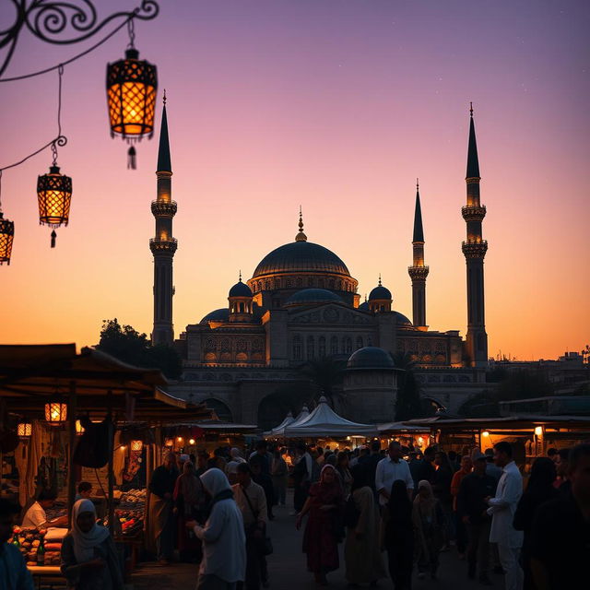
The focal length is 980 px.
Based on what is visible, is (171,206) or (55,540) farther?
(171,206)

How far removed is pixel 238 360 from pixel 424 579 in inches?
2504

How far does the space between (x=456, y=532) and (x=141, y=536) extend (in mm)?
3897

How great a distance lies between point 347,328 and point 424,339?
704 cm

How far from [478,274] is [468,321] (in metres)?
4.62

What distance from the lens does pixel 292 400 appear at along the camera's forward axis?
63.1m

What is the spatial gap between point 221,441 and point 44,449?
57.1 feet

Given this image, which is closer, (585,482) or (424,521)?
(585,482)

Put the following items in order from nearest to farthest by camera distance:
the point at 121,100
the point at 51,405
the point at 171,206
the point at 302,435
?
the point at 121,100
the point at 51,405
the point at 302,435
the point at 171,206

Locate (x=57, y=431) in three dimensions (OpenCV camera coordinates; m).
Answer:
(-2.75, 1.59, 11.41)

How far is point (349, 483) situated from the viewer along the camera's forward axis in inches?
591

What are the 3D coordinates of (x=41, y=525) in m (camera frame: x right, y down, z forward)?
(-2.33, 2.11, 9.03)

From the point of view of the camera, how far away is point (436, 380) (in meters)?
70.8

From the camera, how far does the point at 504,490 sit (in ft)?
28.7

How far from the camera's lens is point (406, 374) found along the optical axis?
57.8 metres

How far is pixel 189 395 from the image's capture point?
2618 inches

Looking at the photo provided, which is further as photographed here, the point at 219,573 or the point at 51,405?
the point at 51,405

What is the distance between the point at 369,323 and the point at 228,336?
35.1 ft

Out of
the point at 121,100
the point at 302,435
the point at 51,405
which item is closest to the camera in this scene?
the point at 121,100

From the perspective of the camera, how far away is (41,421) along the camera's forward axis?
39.5 ft

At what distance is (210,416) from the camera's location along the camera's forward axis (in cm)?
1405

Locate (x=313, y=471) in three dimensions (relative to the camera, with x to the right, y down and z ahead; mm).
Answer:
(317, 2959, 16484)

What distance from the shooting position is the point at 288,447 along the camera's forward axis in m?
35.3
